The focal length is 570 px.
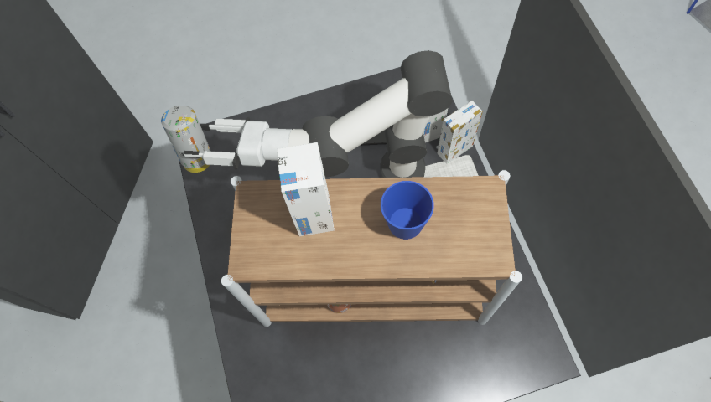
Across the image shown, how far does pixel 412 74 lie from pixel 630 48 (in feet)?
5.571

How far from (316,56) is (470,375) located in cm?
160.5

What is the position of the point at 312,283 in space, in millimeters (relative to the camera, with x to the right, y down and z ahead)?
(-90, 172, 1189)

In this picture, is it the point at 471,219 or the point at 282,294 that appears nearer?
the point at 471,219

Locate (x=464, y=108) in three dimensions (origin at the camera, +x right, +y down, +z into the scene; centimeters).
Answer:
(25.9, -22.1, 136.4)

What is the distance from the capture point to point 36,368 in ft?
6.509

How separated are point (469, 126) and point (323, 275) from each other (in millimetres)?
594

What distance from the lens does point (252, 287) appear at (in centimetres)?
119.2

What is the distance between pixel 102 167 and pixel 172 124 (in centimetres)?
99.4

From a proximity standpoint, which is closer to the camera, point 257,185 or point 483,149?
point 257,185

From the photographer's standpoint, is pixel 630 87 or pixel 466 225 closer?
pixel 466 225

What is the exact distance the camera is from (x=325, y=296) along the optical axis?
1177 millimetres

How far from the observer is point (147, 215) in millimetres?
2195

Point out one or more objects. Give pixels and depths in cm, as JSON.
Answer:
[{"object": "box", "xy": [459, 131], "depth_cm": 136.8}, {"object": "cup", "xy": [407, 208], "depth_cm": 104.9}, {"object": "jar", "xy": [185, 136], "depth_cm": 117.2}]

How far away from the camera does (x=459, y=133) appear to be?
1381 millimetres

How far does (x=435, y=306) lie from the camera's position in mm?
1336

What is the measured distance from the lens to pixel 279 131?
1183mm

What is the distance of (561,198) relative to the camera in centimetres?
167.9
